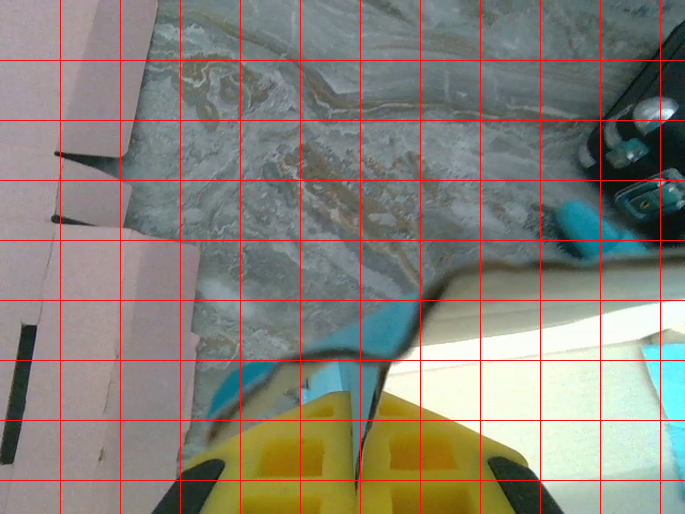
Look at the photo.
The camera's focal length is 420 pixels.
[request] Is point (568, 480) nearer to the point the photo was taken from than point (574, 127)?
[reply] yep
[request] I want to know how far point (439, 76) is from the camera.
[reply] ~283 mm
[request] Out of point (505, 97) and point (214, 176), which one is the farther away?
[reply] point (505, 97)
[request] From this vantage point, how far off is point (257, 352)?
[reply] ~201 mm
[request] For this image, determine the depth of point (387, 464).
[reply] ~62 mm
